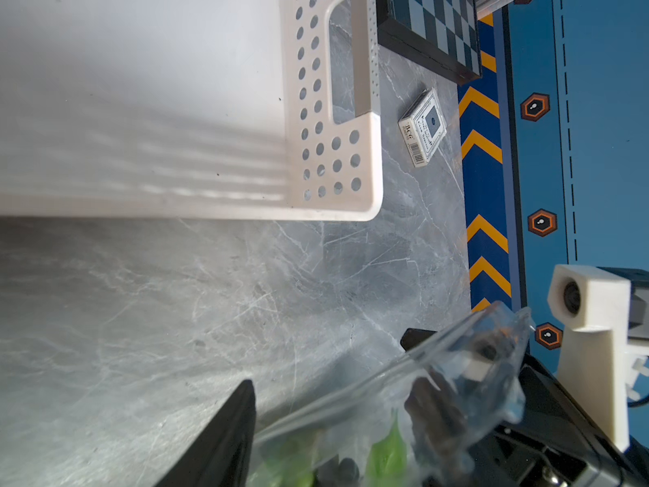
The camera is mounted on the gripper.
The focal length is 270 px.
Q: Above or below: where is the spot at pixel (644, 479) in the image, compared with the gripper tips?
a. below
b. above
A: a
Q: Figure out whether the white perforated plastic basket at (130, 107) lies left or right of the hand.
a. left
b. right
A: a
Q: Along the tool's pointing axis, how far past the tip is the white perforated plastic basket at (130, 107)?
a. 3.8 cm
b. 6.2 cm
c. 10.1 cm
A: c
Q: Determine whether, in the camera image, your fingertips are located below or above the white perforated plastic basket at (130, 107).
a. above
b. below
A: b
